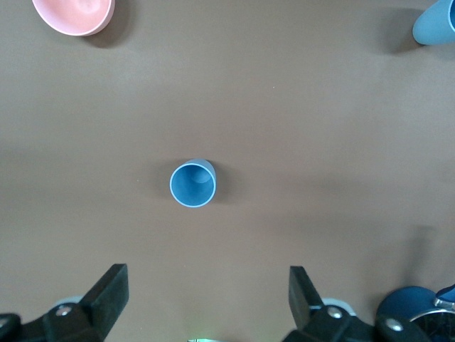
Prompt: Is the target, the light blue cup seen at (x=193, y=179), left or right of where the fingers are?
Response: left

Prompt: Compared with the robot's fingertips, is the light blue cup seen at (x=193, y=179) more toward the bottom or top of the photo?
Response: top

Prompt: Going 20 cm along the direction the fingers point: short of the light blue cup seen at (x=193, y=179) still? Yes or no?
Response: yes

